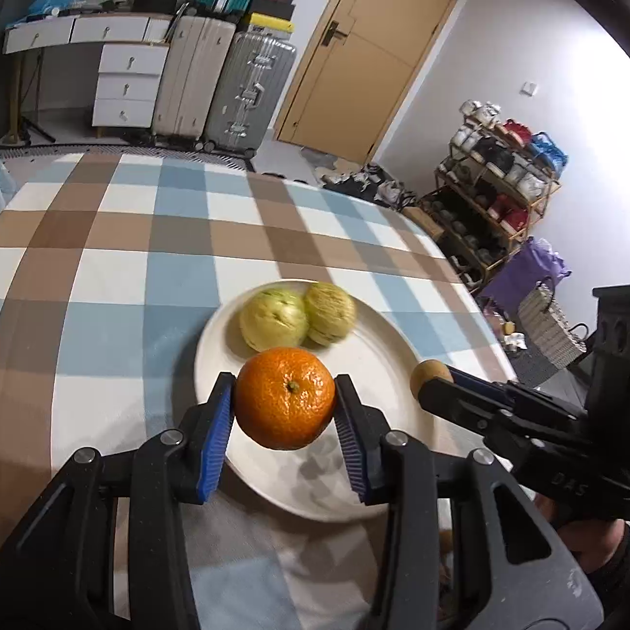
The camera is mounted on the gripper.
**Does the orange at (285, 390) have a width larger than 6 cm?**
No.

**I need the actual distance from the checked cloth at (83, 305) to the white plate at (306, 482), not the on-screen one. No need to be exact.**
21 cm.

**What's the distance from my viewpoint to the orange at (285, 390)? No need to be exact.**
10 cm.

